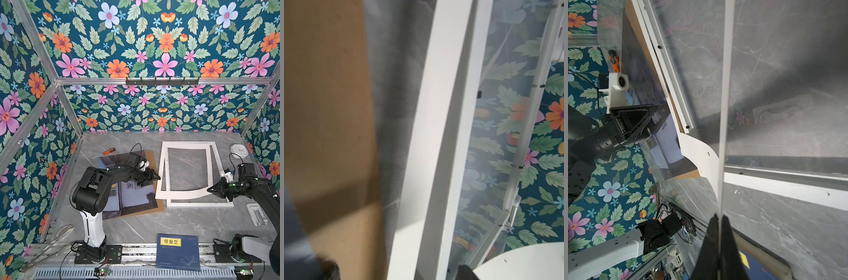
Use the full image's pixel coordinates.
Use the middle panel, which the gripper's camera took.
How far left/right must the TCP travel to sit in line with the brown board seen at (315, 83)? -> The off-center distance of the brown board seen at (315, 83) from the gripper centerline is 2.9 cm left.
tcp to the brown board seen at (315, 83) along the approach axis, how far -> In the gripper's forward direction, the gap from the tips to the brown board seen at (315, 83) measures 1.1 cm.
